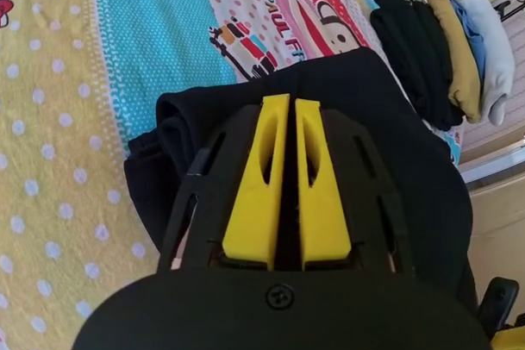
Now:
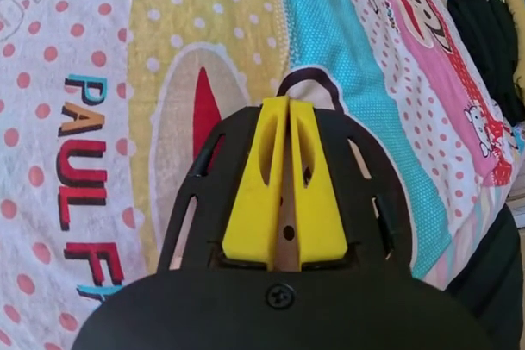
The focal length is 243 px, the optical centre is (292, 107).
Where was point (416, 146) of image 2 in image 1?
hidden
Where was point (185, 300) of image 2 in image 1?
on the gripper
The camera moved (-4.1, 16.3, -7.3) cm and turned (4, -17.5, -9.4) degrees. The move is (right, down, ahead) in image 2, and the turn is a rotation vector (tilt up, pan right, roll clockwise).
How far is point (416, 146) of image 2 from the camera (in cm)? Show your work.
Same point in image 1: hidden, so can't triangulate
Depth by eye ≈ 23.1 cm
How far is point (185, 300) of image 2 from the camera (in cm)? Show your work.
Same point in image 1: it moves with the camera, so can't triangulate
Depth by eye ≈ 4.3 cm
